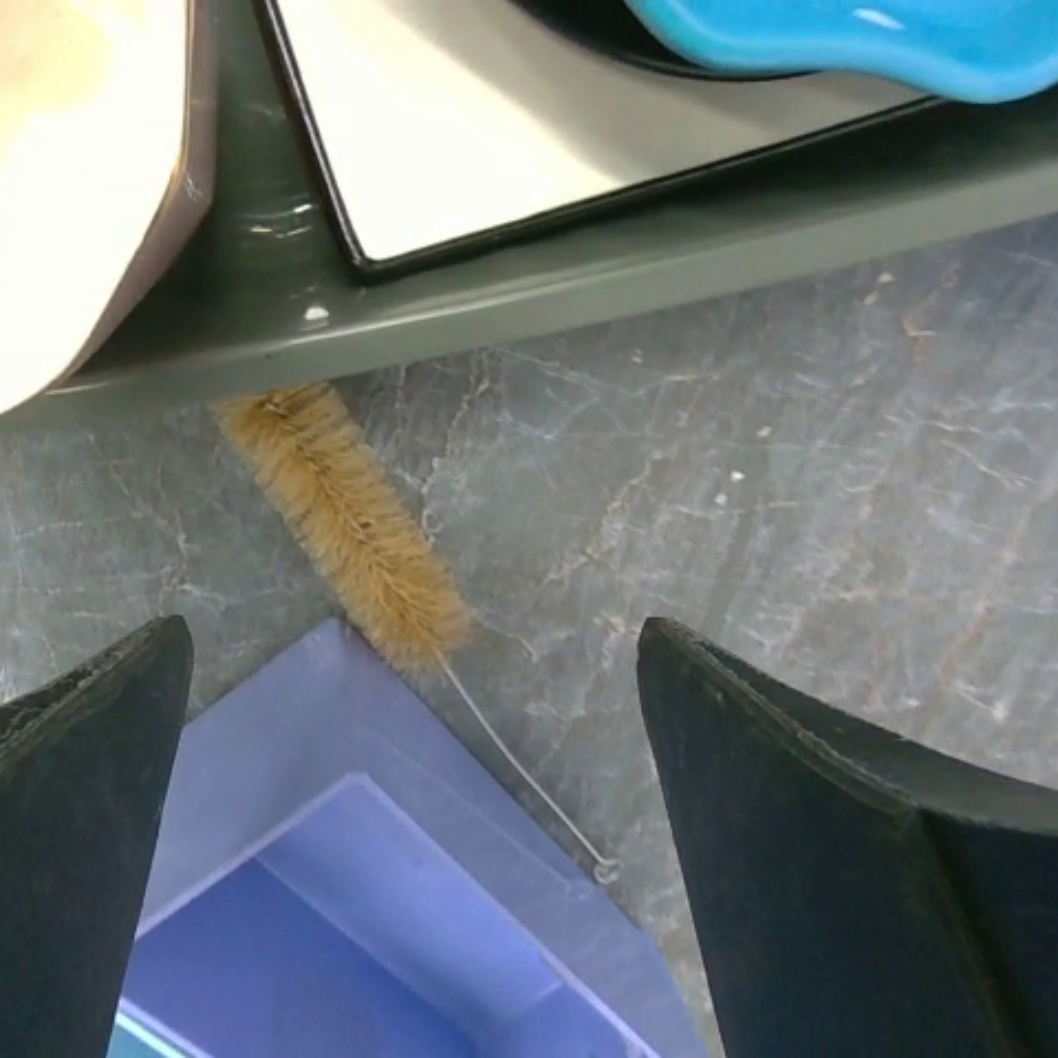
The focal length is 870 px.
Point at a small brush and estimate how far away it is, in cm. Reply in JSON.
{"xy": [349, 516], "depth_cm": 20.1}
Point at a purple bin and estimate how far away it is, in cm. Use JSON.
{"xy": [314, 884], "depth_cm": 26.0}
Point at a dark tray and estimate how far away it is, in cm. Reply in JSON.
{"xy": [600, 243], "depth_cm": 15.5}
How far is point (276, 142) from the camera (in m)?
0.173
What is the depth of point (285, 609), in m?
0.228
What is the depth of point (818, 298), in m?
0.216
